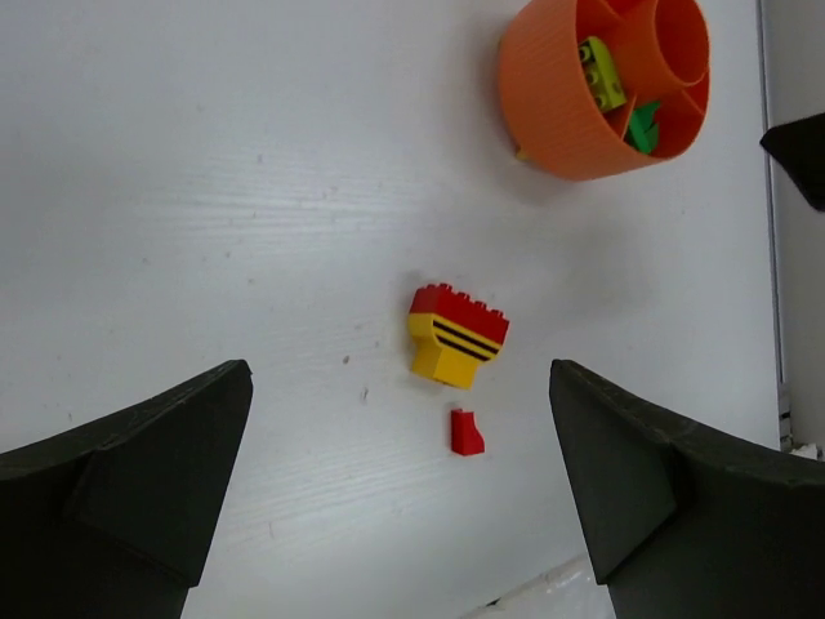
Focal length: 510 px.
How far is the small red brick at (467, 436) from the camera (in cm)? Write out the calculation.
Physical span ≈ 3.1 cm
Endpoints: (467, 412), (467, 455)
Apparent span = 455 - 412 = 43 px
Depth = focal length · physical span / apparent span = 510 · 3.1 / 43 = 36.8 cm
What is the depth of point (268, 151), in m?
0.308
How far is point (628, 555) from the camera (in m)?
0.097
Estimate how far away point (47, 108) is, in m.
0.252
